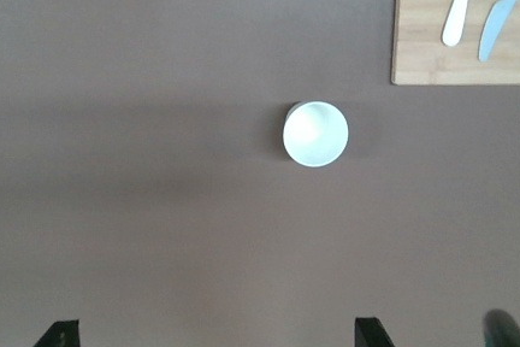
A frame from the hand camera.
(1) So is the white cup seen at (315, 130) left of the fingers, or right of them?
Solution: right
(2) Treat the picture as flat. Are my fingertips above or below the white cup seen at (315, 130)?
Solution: below
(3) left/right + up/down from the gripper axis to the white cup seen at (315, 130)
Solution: right 0.098 meters, then up 0.043 meters
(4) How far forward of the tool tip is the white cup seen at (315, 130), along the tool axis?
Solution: 0.421 meters
